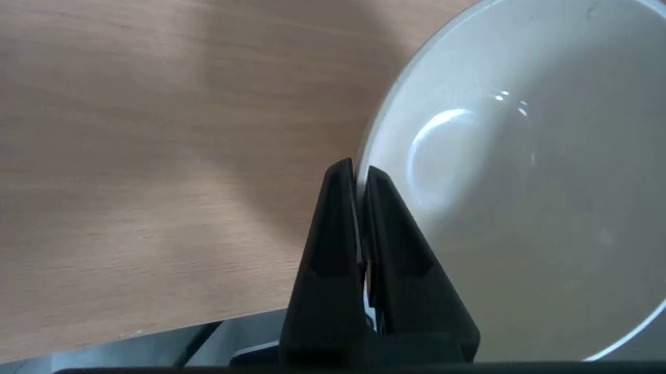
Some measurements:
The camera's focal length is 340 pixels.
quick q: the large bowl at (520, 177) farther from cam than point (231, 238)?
Yes
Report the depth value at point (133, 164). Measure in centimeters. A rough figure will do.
13 centimeters
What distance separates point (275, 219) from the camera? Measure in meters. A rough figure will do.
0.15 meters
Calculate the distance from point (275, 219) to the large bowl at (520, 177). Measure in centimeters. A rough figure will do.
14 centimeters
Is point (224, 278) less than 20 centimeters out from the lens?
Yes
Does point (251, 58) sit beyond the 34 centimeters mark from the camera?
No
